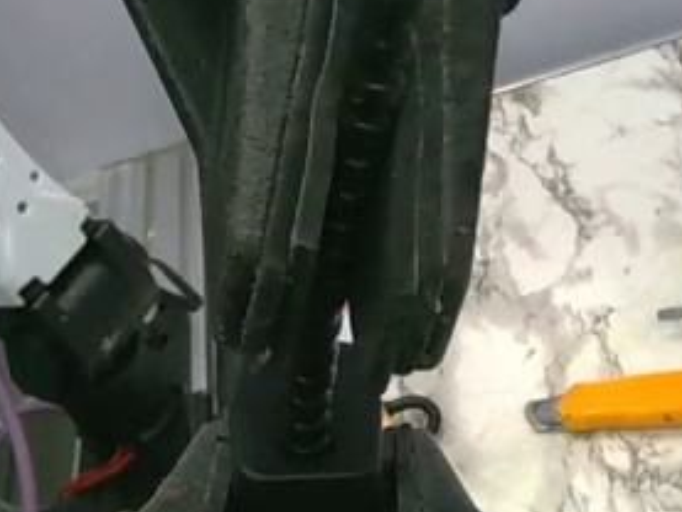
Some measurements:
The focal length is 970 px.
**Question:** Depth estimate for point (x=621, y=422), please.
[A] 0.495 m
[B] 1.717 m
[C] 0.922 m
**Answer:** A

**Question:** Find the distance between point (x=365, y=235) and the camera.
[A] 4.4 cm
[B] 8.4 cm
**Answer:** B

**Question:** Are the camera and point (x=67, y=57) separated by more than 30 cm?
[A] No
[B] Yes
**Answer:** B

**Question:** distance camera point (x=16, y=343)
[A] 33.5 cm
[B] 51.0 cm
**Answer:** B

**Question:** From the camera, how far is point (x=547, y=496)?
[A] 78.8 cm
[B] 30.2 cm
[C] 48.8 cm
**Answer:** C

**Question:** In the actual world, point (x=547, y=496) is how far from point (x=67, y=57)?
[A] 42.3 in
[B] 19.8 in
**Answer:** B

